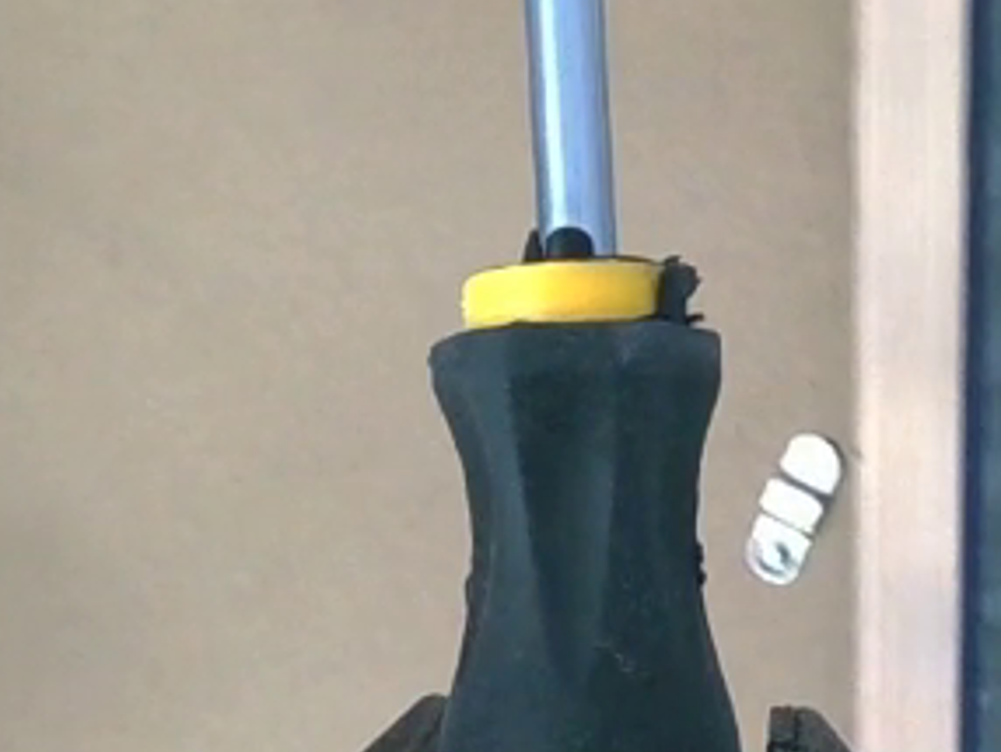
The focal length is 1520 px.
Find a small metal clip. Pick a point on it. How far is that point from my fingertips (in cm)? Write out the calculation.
Where the fingertips would meet: at (620, 736), depth ≈ 14.9 cm
Small metal clip: at (799, 491), depth ≈ 22.8 cm
Ahead = object depth − fingertip depth = 22.8 − 14.9 = 7.9 cm
Right of the fingertips ≈ 2.4 cm
Down from the fingertips ≈ -2.7 cm
Total distance = √(ahead² + right² + down²) = √(7.9² + 2.4² + (-2.7)²) = 8.7 cm
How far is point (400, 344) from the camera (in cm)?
24.9
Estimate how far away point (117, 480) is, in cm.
27.5
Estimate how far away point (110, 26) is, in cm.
25.8
